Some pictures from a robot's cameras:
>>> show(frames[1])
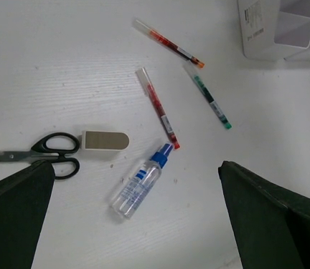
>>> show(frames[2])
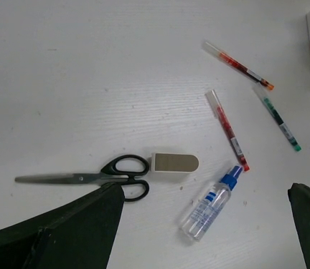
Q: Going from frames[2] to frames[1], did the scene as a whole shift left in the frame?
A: yes
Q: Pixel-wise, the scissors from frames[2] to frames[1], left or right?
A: left
